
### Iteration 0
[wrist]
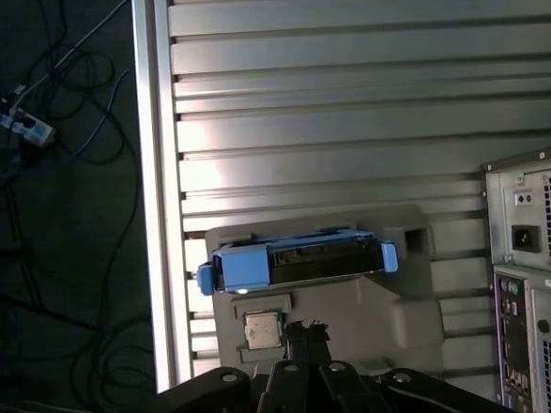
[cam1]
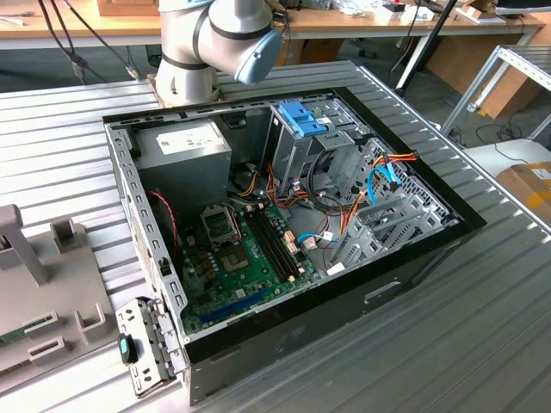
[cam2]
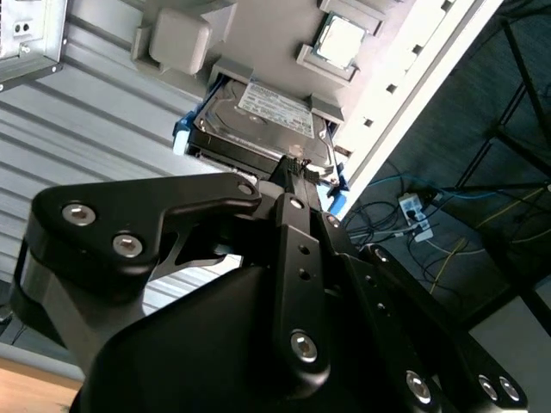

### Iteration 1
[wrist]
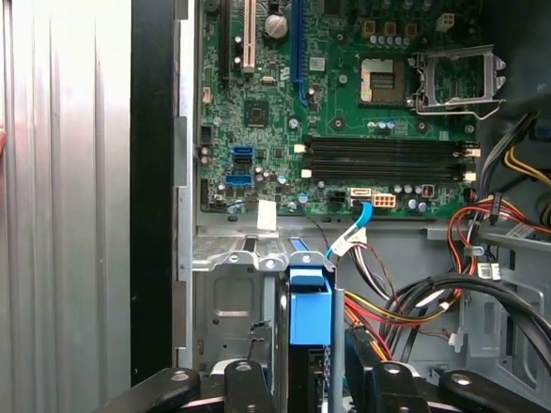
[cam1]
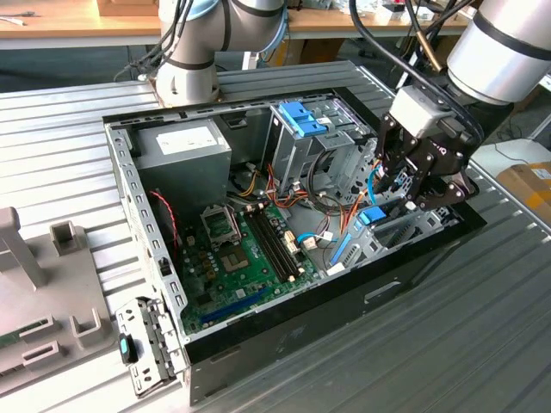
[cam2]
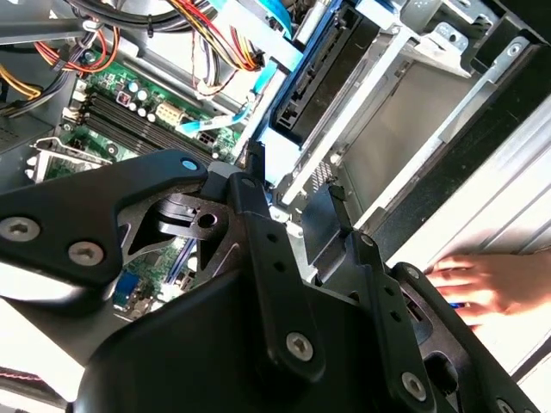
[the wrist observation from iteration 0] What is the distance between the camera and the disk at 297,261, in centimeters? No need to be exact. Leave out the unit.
22

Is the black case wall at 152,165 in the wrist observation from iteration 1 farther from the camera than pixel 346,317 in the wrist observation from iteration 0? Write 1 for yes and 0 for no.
0

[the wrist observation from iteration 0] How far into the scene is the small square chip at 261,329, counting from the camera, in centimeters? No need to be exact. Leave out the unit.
35

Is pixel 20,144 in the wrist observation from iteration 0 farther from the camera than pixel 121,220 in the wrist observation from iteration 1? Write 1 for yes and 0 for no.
1

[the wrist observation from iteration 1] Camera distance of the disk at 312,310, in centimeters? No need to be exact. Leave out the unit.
19

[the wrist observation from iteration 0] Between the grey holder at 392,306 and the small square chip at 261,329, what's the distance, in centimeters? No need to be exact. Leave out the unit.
15

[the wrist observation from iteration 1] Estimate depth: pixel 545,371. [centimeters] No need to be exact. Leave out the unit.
24

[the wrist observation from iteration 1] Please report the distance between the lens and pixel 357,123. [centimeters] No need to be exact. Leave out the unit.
33

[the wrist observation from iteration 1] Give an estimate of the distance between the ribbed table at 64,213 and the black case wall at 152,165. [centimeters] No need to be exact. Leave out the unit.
22

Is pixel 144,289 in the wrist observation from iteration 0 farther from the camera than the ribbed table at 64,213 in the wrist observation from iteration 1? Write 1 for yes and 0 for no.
1

